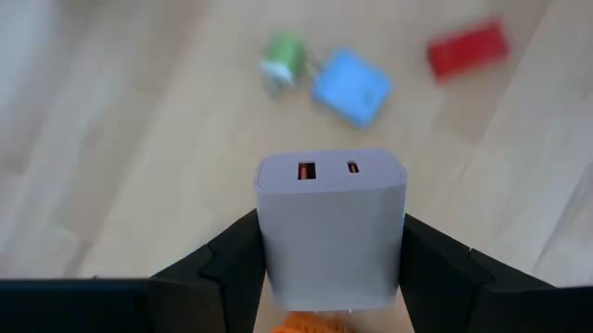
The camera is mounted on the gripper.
Compute the norm of the vector from the blue block at (352, 85) to the lilac-grey charger block at (331, 230). Answer in cm. Return JSON.

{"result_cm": 19.6}

Compute the norm of the vector from the green plug at (282, 60) to the red block at (468, 46). Answer in cm. Return JSON.

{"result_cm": 16.1}

To grasp the red block at (468, 46), what opening width is needed? Answer in cm. Return JSON.

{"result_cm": 3.5}

Does the lilac-grey charger block at (331, 230) have a width larger than 2 cm? Return JSON.

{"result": true}

In this image, which is closer: the green plug at (282, 60) or the lilac-grey charger block at (331, 230)? Return JSON.

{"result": "lilac-grey charger block"}

